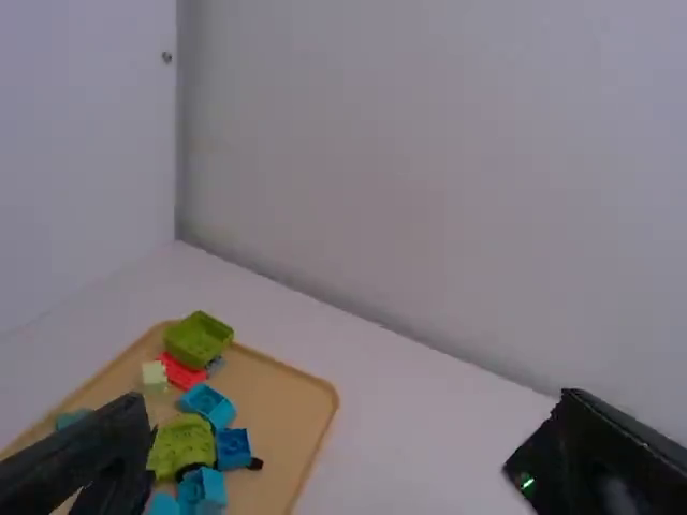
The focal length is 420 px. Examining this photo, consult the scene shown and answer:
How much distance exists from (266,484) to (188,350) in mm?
178

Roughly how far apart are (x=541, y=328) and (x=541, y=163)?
24.8cm

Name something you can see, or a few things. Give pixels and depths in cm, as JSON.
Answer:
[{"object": "green block", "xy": [198, 339], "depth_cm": 51.4}]

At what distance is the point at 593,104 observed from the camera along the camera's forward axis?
480 millimetres

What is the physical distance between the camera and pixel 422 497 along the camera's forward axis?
0.45 m

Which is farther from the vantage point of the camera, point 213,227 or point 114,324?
point 213,227

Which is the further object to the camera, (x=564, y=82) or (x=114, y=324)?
(x=114, y=324)

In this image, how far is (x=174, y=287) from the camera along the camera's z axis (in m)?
0.65

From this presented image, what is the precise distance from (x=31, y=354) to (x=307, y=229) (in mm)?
396

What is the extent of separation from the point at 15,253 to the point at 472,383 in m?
0.61

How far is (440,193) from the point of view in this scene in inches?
23.02

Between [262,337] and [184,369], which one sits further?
[262,337]

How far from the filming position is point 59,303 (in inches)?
22.06

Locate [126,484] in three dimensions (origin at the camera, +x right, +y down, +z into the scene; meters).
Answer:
(-0.046, 0.045, 0.084)

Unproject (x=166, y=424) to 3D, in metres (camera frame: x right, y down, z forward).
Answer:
(-0.191, 0.167, 0.428)

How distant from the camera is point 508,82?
1.634 feet

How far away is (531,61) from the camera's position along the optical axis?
0.48 m

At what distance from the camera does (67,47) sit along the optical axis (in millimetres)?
448
